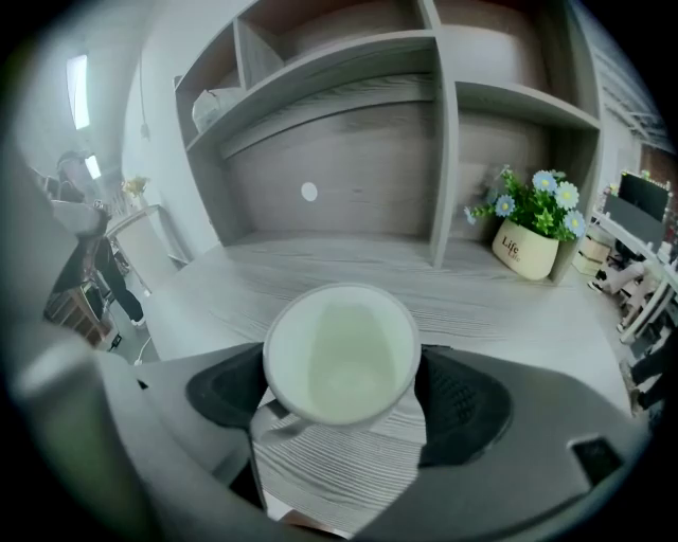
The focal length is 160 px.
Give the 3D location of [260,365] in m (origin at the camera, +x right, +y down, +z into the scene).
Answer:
(-0.042, 0.051, 0.070)

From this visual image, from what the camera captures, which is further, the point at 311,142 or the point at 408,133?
the point at 311,142

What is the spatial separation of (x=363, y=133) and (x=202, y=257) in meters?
0.610

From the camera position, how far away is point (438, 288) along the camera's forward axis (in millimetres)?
216

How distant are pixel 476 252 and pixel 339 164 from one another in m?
0.351

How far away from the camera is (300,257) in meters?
0.343

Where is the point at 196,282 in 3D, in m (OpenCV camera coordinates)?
(-0.378, 0.039, 0.336)

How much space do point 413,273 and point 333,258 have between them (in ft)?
0.508

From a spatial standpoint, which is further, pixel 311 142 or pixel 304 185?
pixel 304 185

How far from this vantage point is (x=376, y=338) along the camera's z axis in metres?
0.078

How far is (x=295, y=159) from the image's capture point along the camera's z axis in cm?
35.3

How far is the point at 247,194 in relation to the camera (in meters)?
0.473

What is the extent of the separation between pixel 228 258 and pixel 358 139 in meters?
0.455

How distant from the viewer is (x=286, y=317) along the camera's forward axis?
0.089 meters

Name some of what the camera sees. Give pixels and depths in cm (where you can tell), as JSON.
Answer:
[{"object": "white cup", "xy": [339, 355], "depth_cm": 7.8}, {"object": "small flower pot", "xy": [530, 228]}]

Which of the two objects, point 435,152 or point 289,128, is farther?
point 289,128

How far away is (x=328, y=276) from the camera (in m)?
0.275

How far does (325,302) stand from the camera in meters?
0.093
